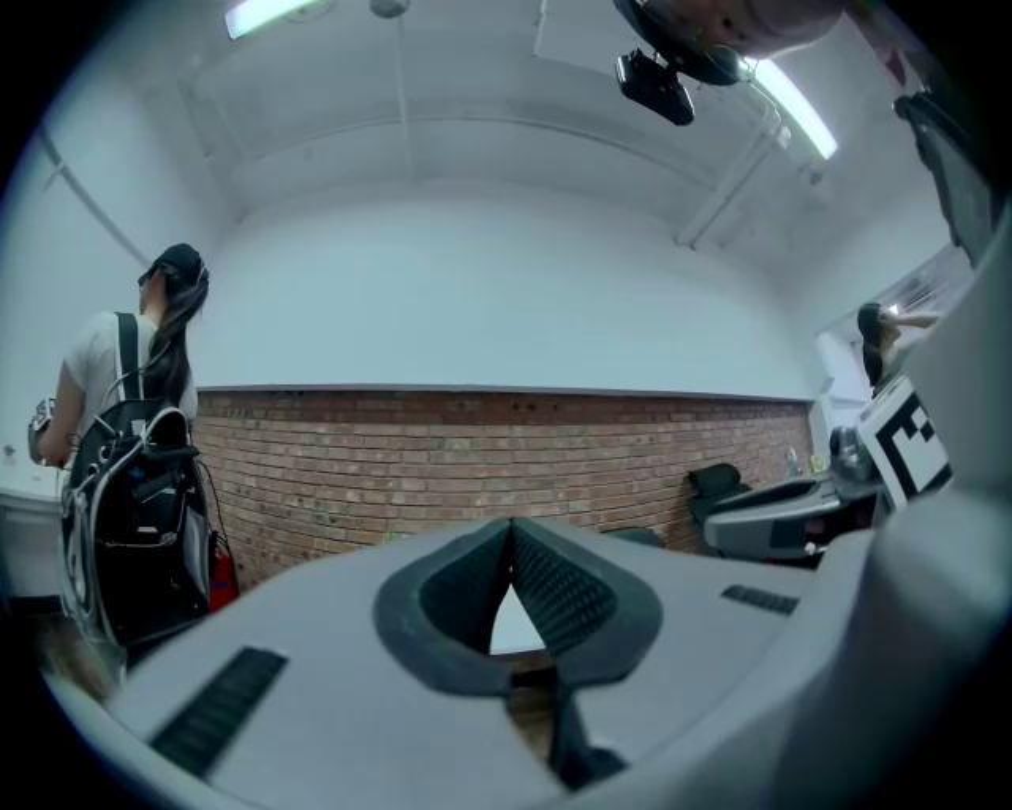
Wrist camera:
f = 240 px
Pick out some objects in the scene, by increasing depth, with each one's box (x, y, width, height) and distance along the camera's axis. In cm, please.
- black office chair: [604, 527, 60, 20], 90.8 cm
- black office chair: [688, 464, 63, 63], 96.0 cm

